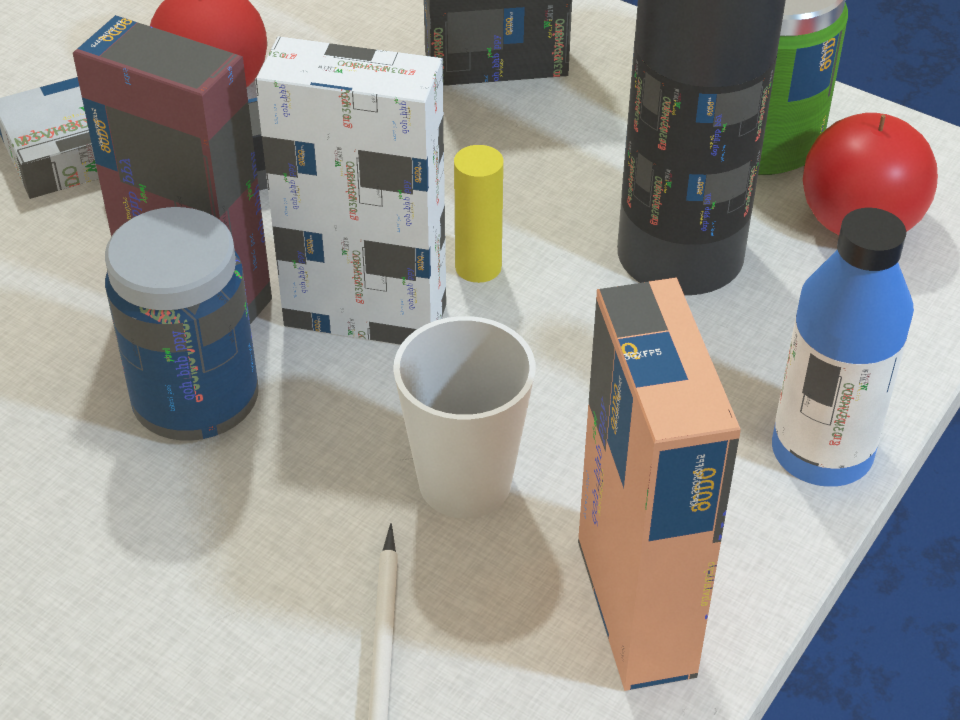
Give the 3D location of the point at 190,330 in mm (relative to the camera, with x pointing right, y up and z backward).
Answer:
(-144, 15, -830)

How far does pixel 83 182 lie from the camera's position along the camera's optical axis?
103.9cm

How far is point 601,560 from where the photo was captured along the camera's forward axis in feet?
2.611

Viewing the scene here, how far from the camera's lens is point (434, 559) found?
841 mm

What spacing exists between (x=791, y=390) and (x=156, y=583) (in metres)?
0.333

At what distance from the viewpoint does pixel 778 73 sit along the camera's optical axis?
0.984 meters

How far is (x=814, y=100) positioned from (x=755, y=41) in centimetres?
16.9

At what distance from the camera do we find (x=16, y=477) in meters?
0.877

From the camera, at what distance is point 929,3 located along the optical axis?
107.55 inches

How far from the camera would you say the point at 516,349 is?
2.718ft

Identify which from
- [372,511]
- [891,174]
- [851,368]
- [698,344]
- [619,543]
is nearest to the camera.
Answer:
[698,344]

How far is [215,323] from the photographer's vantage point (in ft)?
2.743

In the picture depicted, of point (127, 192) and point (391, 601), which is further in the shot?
point (127, 192)

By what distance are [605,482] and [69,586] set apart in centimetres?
27.5

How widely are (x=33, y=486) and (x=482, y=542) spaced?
237mm

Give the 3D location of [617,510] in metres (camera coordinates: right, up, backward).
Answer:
(0.061, -0.067, -0.744)

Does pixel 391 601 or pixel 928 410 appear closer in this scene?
pixel 391 601
